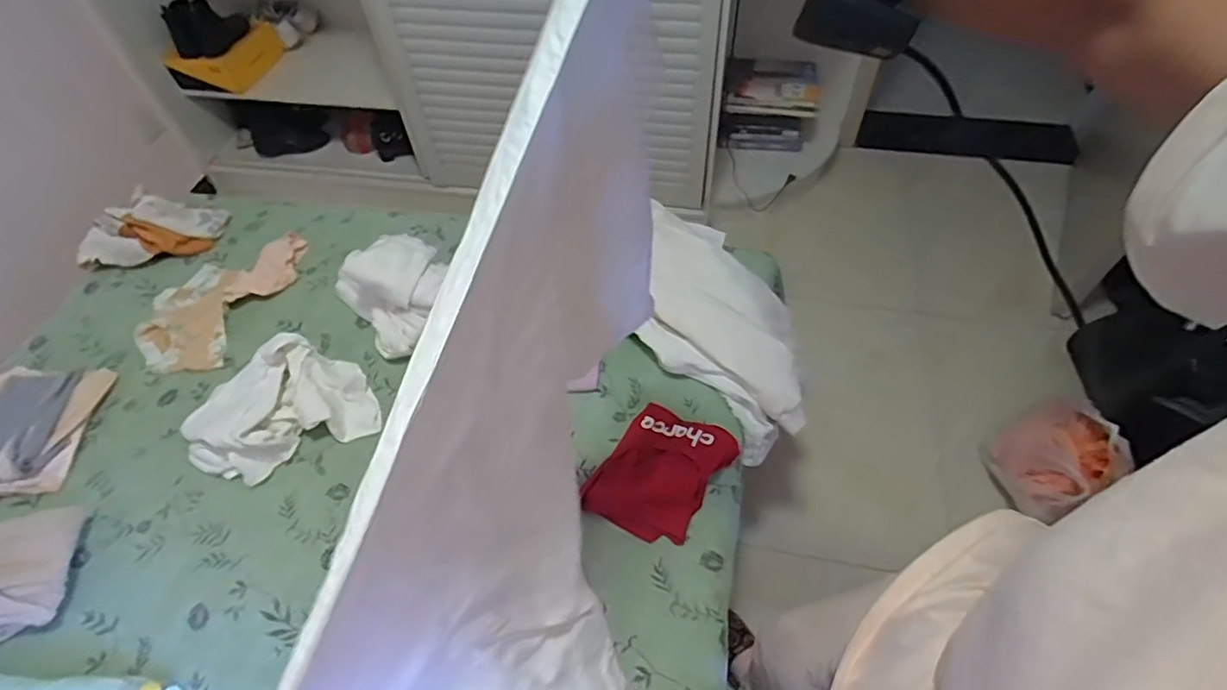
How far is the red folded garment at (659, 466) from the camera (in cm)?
103.5
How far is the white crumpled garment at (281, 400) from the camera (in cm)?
110.2
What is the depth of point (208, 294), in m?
1.303
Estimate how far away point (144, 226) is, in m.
1.387
